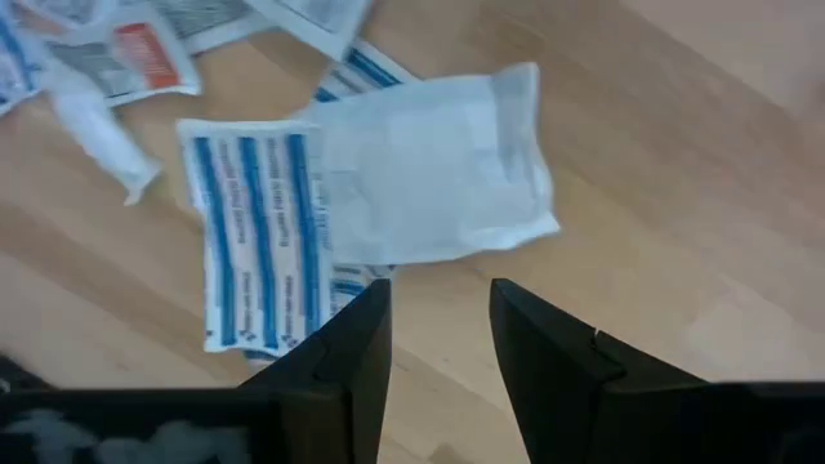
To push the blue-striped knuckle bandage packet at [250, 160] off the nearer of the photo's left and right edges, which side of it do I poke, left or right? right
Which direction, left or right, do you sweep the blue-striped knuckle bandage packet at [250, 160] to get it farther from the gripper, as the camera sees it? left
